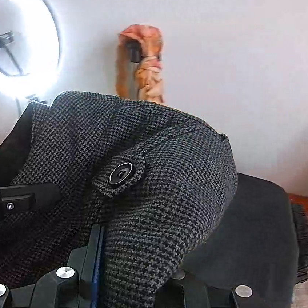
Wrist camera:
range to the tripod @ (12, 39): 15.5 inches.
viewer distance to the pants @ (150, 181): 4.5 inches.
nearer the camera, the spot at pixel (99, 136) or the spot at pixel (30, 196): The spot at pixel (30, 196).
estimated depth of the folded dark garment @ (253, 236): 11.2 inches.
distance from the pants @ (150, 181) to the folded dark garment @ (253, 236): 9.6 inches.
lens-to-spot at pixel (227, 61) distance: 15.6 inches.
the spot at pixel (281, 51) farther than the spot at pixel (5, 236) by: 9.6 inches.
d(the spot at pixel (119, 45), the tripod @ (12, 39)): 10.8 inches.
